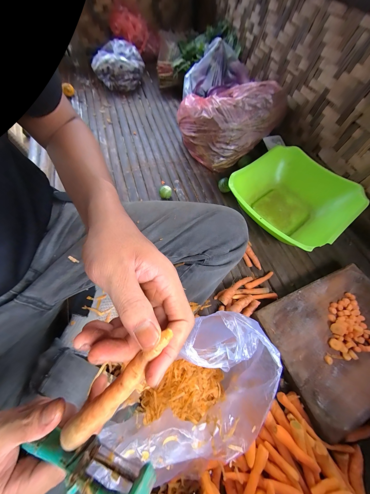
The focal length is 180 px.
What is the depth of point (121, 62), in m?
0.750
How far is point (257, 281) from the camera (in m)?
0.423
